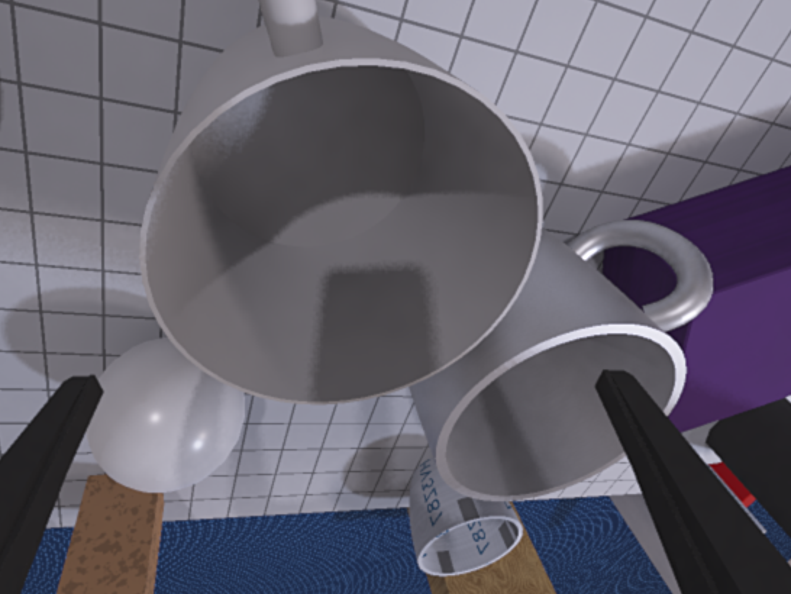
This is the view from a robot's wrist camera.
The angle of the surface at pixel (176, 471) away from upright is 80°.
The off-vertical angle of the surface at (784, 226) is 0°.
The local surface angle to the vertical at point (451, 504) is 5°.
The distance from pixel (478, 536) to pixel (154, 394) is 23cm.
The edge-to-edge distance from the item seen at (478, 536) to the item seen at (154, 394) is 13cm.
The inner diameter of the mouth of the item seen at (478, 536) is 6cm.
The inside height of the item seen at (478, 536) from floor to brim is 4cm.
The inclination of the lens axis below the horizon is 48°.
